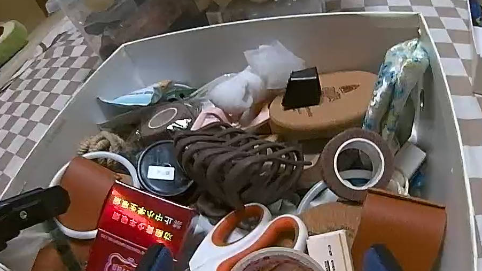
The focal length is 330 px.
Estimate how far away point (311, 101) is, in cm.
24.4
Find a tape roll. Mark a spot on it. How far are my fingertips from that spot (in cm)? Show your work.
Where the fingertips would meet: pixel (273, 253), depth ≈ 12.9 cm
Tape roll: pixel (363, 141), depth ≈ 18.0 cm
Ahead = object depth − fingertip depth = 18.0 − 12.9 = 5.1 cm
Right of the fingertips ≈ 5.1 cm
Down from the fingertips ≈ -4.8 cm
Total distance = √(ahead² + right² + down²) = √(5.1² + 5.1² + (-4.8)²) = 8.7 cm
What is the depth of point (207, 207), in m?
0.211
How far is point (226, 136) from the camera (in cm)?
22.0
